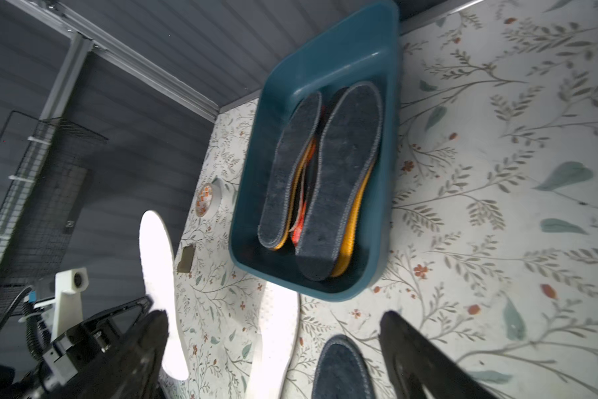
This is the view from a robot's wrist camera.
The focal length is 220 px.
**If the white insole near (155,245) is towed to the right on screen, is it being pulled toward the dark grey insole near (299,130)?**
yes

**If x increases rightward in the image, is the image x of the white insole near (155,245) minus the image x of the dark grey insole near (299,130) negative or positive?**
negative

